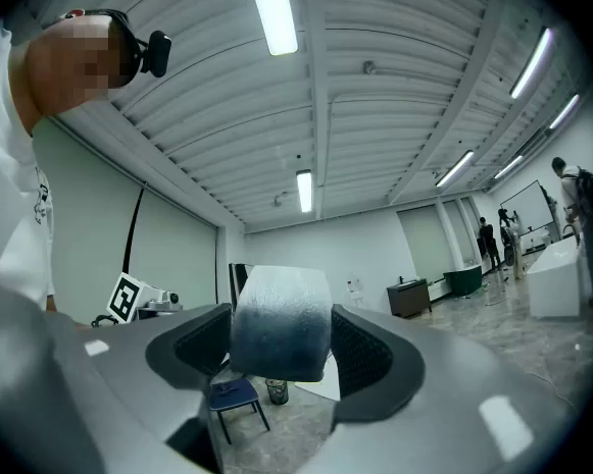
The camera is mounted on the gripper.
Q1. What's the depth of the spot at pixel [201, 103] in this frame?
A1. Somewhere near 1041 millimeters.

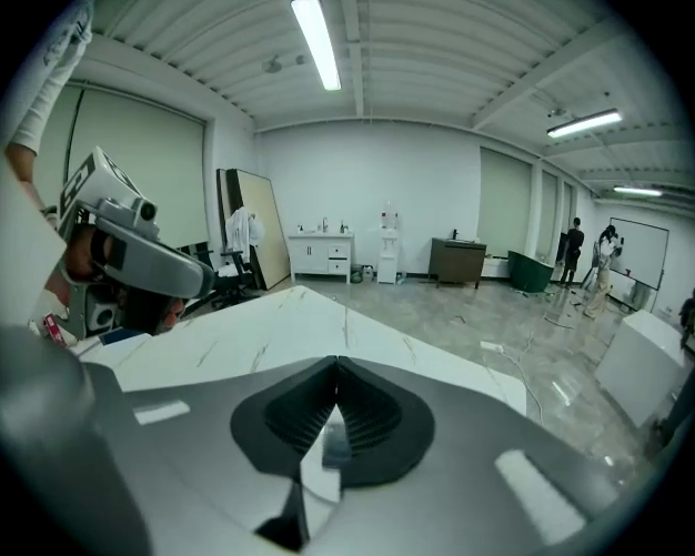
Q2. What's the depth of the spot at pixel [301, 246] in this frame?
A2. Somewhere near 2745 millimeters.

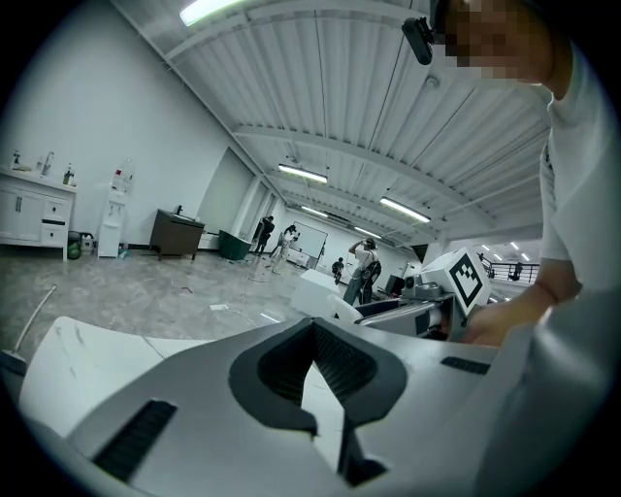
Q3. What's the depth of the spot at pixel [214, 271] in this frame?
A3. Somewhere near 2571 millimeters.

